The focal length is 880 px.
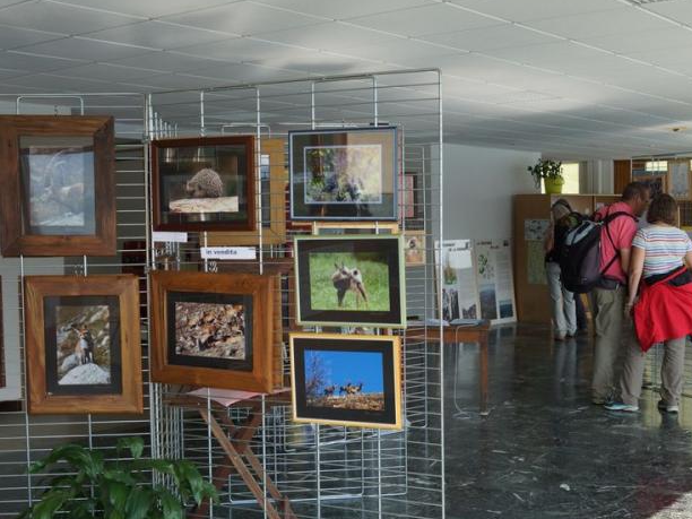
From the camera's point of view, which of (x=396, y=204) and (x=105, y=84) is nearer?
(x=396, y=204)

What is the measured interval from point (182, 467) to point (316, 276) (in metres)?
0.89

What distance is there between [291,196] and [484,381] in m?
3.89

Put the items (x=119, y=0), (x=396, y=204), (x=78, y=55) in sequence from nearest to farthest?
(x=396, y=204)
(x=119, y=0)
(x=78, y=55)

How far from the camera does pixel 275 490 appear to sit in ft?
13.5

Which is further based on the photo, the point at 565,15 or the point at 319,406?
the point at 565,15

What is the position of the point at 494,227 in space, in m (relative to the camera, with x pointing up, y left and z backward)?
(0.48, -2.23, -13.15)

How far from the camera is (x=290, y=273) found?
4384 mm

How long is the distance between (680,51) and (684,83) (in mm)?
1476

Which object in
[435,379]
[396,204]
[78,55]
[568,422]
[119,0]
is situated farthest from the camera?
[435,379]

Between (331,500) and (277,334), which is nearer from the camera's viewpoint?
(277,334)

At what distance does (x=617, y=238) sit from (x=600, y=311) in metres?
0.63

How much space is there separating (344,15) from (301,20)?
0.84 ft

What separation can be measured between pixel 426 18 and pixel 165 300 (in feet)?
7.12

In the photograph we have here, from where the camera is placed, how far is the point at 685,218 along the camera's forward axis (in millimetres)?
8589

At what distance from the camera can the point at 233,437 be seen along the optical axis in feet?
13.2

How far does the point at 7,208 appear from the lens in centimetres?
349

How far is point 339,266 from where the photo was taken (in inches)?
132

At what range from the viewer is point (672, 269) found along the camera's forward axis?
6.66 metres

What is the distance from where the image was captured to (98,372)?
3.57 metres

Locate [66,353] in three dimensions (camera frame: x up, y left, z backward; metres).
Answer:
(-0.38, 1.14, -3.57)

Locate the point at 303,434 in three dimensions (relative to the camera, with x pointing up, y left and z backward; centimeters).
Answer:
(-125, 30, -623)

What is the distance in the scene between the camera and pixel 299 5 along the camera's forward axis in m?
4.35
